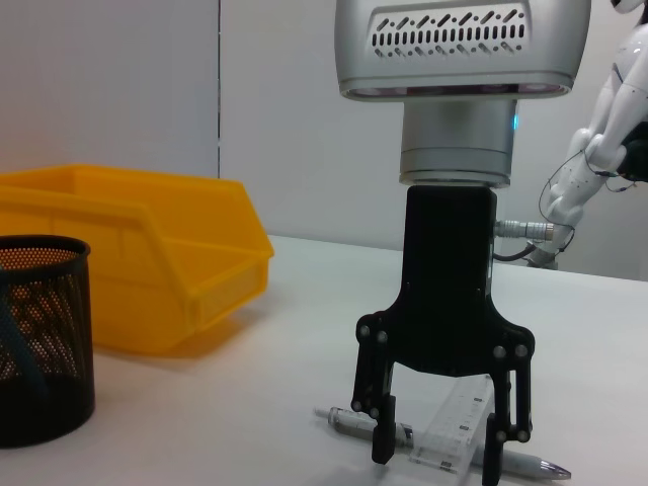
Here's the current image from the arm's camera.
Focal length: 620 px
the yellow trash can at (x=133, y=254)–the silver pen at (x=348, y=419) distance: 0.193 m.
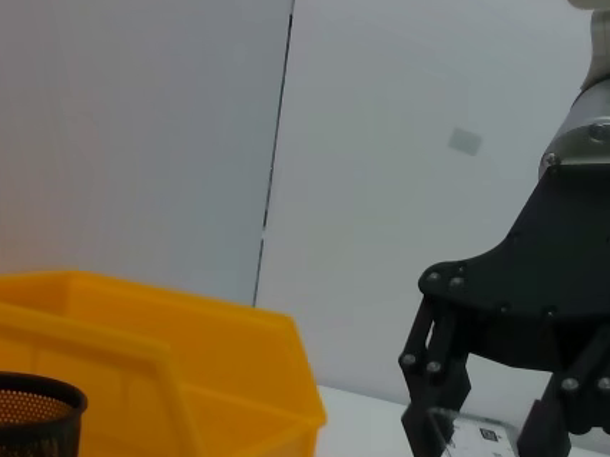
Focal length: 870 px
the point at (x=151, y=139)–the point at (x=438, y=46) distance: 0.303 m.
